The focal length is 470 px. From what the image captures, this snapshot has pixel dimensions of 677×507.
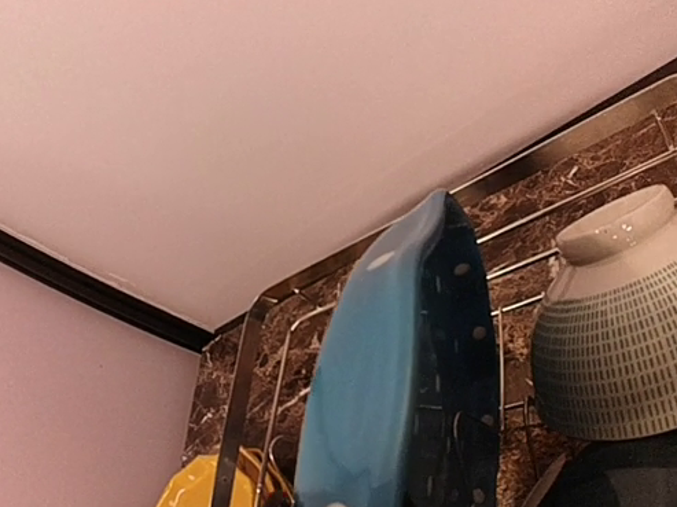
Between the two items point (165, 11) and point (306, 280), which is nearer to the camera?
point (165, 11)

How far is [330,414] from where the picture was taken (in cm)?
8.0

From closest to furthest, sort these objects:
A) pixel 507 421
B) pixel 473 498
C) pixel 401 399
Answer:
pixel 401 399 → pixel 473 498 → pixel 507 421

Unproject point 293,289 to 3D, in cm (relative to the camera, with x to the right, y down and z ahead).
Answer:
(-5.0, 3.9, 51.7)

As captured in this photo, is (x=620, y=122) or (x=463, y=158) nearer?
(x=620, y=122)

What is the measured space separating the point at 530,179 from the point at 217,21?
0.257 metres

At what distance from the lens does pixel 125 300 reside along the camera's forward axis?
0.610 meters

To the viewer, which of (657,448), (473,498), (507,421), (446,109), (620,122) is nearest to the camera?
(657,448)

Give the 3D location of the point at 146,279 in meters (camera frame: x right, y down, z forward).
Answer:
(-0.251, 0.034, 0.581)

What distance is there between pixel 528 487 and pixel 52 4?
45.9cm

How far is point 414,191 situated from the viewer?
424 millimetres

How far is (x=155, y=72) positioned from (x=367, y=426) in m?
0.347

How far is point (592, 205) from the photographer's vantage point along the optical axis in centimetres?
28.1

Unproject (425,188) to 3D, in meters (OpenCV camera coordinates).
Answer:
(0.079, -0.058, 0.421)

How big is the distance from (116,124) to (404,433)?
0.399 metres

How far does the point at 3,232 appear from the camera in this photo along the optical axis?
20.12 inches

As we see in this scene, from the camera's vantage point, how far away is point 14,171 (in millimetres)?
426

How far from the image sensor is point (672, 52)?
277 millimetres

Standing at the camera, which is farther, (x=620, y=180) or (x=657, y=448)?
(x=620, y=180)

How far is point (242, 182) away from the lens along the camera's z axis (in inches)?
16.92

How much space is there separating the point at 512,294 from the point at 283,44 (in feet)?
0.778

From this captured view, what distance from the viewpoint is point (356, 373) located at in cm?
8.1

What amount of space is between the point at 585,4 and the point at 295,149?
26.0 centimetres
